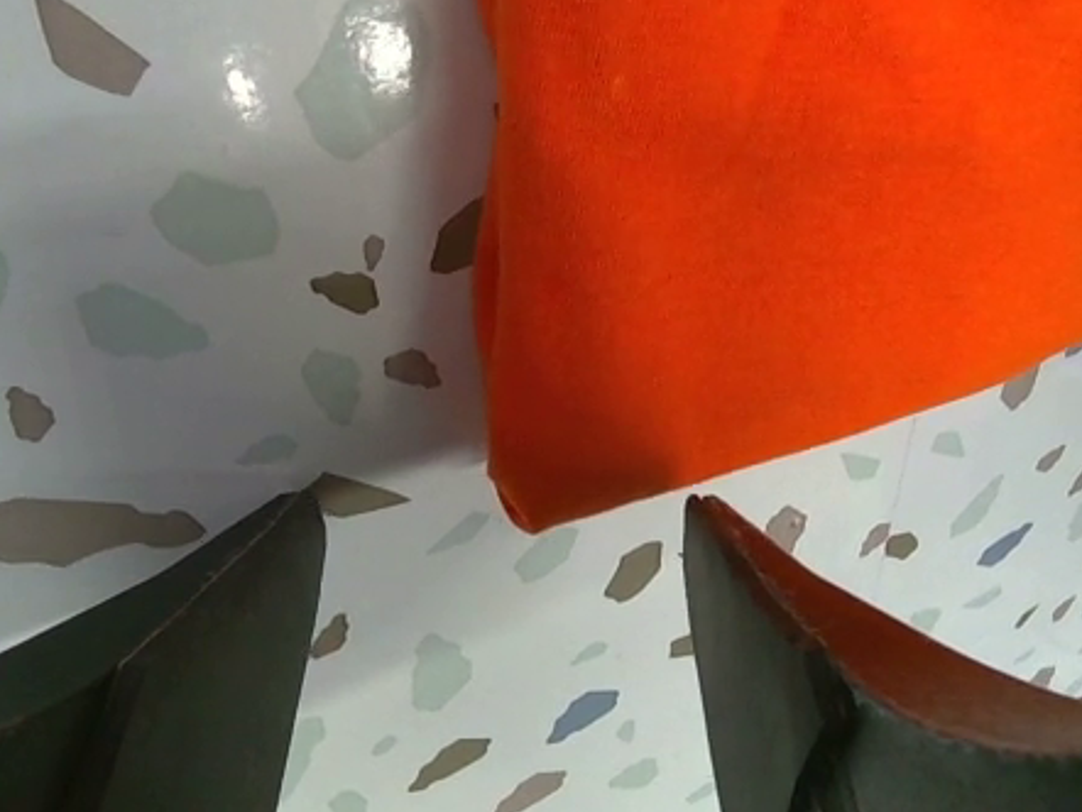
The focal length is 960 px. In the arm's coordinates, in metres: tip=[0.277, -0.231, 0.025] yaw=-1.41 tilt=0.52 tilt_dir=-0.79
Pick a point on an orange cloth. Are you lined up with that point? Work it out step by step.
Orange cloth: pixel (887, 52)
Going straight down, the gripper lands at: (487, 494)
Gap right in the picture ~ 0.062 m
Gap up in the picture ~ 0.064 m
Picture right, in the arm's axes = (cos(yaw), sin(yaw)) = (cos(-1.41), sin(-1.41)) = (0.160, -0.987)
Picture up, in the arm's axes = (-sin(yaw), cos(yaw)) = (0.987, 0.160)
Move = gap right * picture right + gap up * picture up = 0.062 * (0.160, -0.987) + 0.064 * (0.987, 0.160) = (0.073, -0.051) m
Target = tip + move = (0.277, -0.231) + (0.073, -0.051) = (0.350, -0.282) m
Length of the move = sqrt(0.073**2 + (-0.051)**2) = 0.089 m
Lined up (within 0.02 m)? 0.089 >= 0.02, so no
